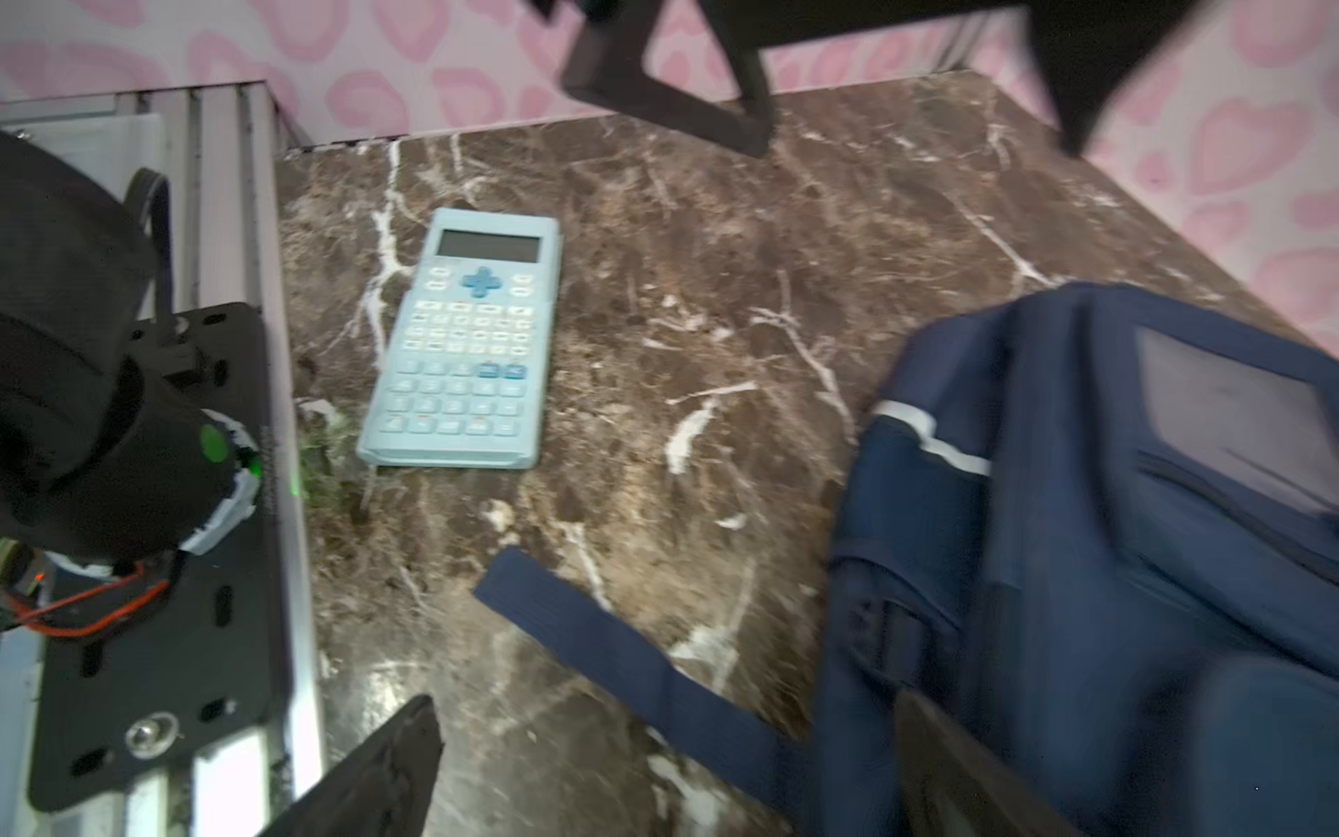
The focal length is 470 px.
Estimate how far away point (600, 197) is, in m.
0.35
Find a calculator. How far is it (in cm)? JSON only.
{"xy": [457, 399], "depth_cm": 23.5}
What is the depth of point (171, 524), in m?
0.18
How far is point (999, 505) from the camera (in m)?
0.19
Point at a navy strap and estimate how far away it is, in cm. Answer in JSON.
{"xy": [722, 736], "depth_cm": 19.3}
